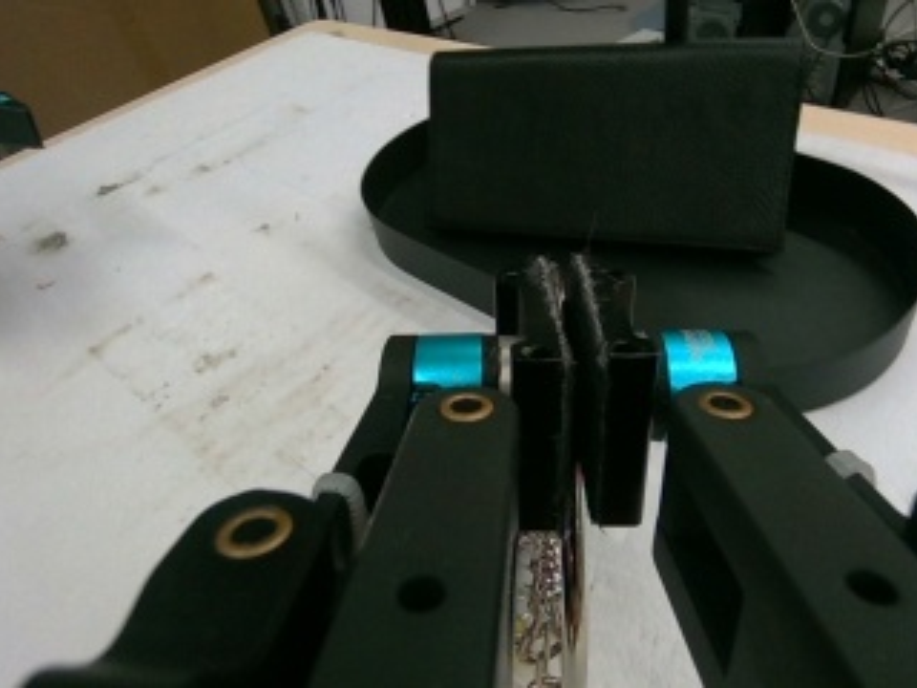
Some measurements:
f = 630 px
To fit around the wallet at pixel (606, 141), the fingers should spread 9.1cm.
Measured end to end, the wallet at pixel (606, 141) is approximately 18.1cm.
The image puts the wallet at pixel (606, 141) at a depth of 30.5cm.
